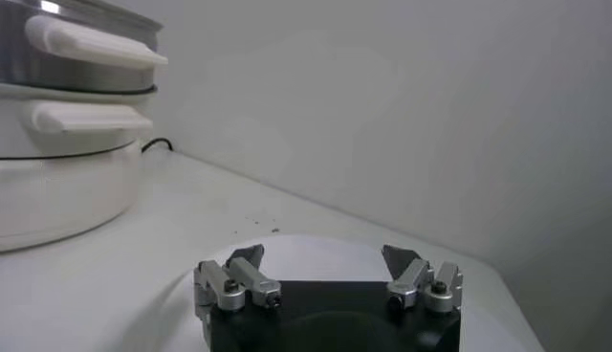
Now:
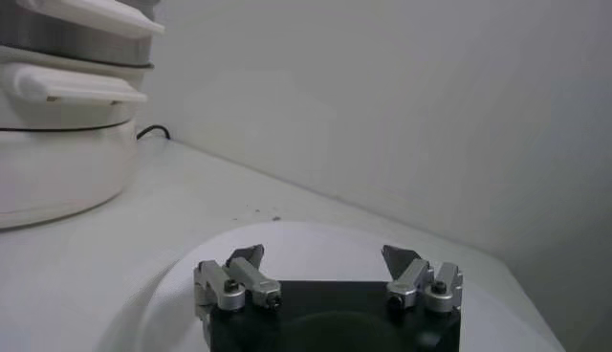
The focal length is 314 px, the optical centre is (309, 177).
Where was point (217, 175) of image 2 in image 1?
[219, 187]
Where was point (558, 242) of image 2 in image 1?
[550, 249]
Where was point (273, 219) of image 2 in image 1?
[272, 231]
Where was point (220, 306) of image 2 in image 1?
on the gripper
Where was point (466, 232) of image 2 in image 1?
[460, 240]
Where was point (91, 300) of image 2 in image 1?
[103, 316]
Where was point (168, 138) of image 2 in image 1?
[171, 149]
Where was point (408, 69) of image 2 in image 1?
[402, 83]
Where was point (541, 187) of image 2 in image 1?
[532, 197]
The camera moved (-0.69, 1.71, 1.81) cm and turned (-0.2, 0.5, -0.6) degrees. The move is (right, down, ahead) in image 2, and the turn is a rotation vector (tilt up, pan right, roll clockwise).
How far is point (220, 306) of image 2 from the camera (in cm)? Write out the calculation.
In image 1: it moves with the camera, so can't triangulate
Depth: about 14.1 cm
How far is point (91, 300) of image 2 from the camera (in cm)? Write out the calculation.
In image 1: (103, 316)
Lens distortion: small
Without the rotation = (103, 316) rotated by (0.2, -0.5, 0.6) degrees = (98, 313)
Shift in y = 313 - 300 = 13 px
Pixels from centre = 313 - 177 = 136 px
Depth = (focal length * move down - pixels from centre * move ahead) / shift = (314 * 1.71 - 136 * 1.81) / 13 = (536.94 - 246.16) / 13 = 290.78 / 13 = 22.4 cm
